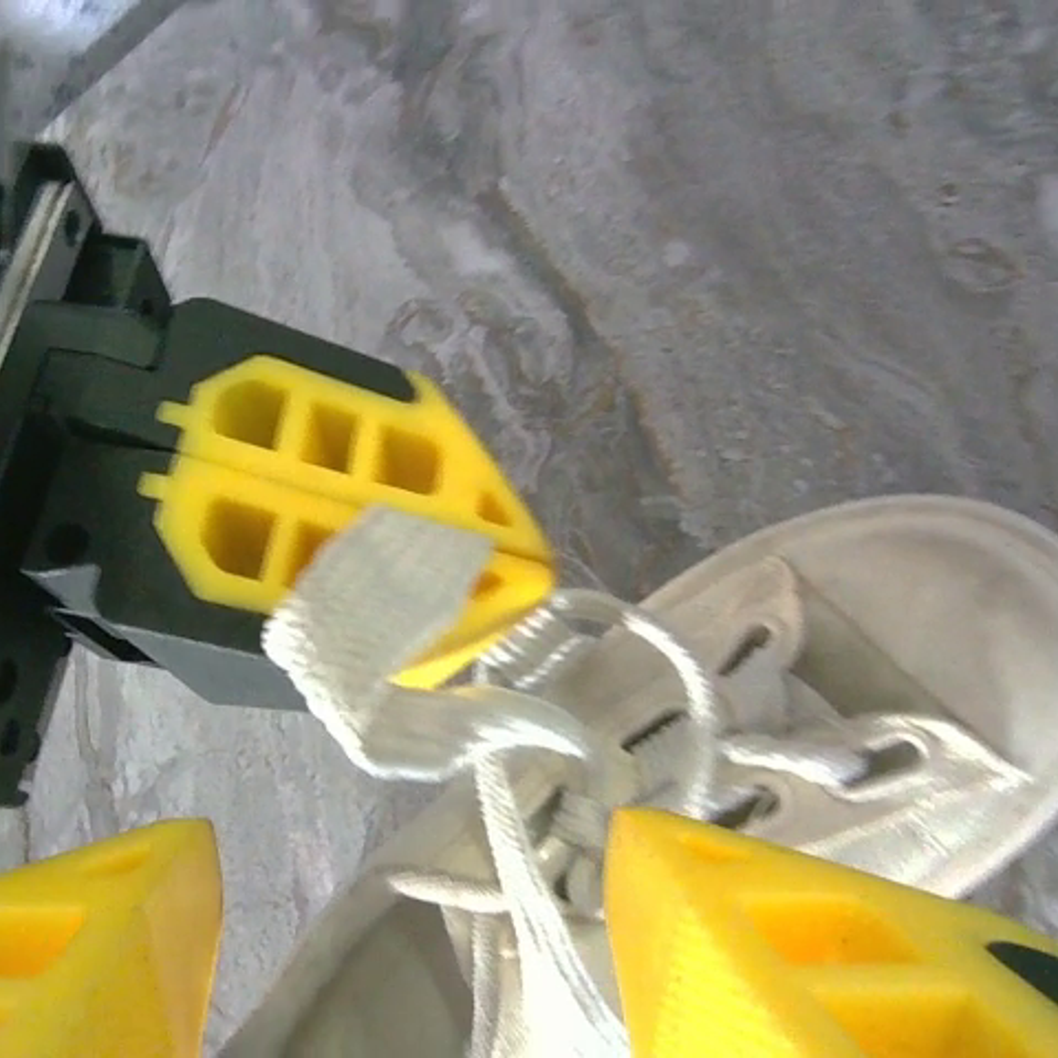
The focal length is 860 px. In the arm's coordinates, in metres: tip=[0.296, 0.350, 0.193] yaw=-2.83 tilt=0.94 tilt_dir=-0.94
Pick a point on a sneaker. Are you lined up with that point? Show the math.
Sneaker: pixel (898, 596)
Going straight down, the gripper lands at: (659, 896)
Offset right in the picture ≈ 0.070 m
Offset up in the picture ≈ 0.060 m
Picture right, in the arm's axes = (cos(yaw), sin(yaw)) = (cos(-2.83), sin(-2.83)) = (-0.952, -0.307)
Picture up, in the arm's axes = (-sin(yaw), cos(yaw)) = (0.307, -0.952)
Move = offset right * picture right + offset up * picture up = 0.070 * (-0.952, -0.307) + 0.060 * (0.307, -0.952) = (-0.048, -0.079) m
New position = tip + move = (0.296, 0.350) + (-0.048, -0.079) = (0.248, 0.271) m
Distance to move = sqrt((-0.048)^2 + (-0.079)^2) = 0.092 m
Lined up (within 0.02 m)? 0.092 >= 0.02, so no
